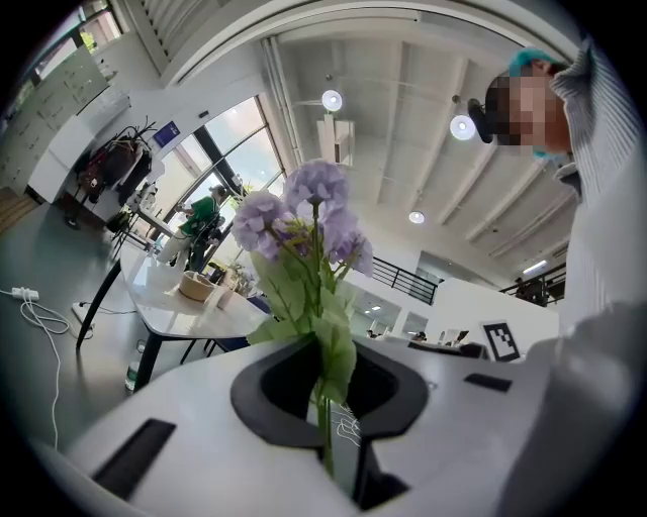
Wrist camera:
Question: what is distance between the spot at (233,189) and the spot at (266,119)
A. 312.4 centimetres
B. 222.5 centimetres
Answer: B.

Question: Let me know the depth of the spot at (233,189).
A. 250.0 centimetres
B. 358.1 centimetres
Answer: B.

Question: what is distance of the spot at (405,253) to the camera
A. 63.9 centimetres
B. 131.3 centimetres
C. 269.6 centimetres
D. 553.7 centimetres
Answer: D.

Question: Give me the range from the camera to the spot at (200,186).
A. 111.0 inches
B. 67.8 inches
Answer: A.

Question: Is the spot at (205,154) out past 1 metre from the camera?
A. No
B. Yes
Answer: B.

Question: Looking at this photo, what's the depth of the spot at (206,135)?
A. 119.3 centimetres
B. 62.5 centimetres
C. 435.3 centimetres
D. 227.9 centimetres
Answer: D.

